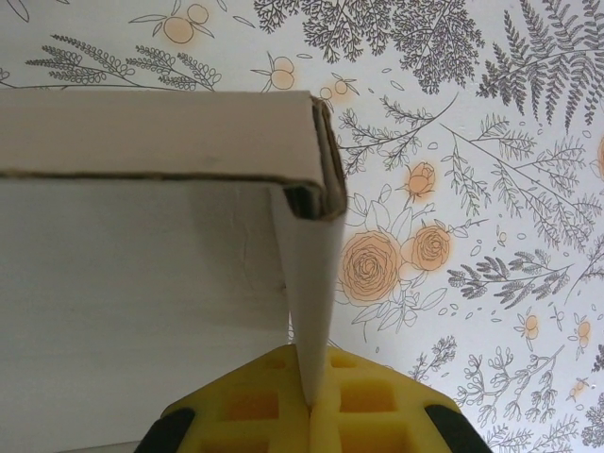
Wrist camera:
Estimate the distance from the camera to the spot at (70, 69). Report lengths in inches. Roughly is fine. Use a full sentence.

As far as I can tell, the spot at (70, 69) is 6 inches from the camera.

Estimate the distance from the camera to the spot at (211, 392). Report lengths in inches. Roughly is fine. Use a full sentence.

As far as I can tell, the spot at (211, 392) is 3 inches from the camera.

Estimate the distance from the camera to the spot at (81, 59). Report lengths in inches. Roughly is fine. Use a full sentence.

As far as I can tell, the spot at (81, 59) is 6 inches from the camera.

